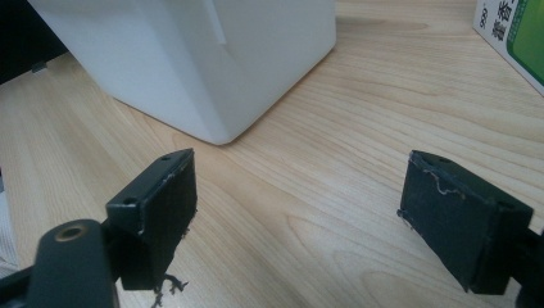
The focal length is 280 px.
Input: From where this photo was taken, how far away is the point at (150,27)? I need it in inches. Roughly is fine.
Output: 5 inches
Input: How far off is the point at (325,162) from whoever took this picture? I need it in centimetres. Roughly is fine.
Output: 17 centimetres
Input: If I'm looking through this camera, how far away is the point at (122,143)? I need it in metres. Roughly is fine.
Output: 0.24 metres
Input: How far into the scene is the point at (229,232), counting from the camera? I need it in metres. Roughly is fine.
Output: 0.15 metres
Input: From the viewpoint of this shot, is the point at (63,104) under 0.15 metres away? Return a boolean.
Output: false
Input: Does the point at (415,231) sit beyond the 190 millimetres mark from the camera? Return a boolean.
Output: false
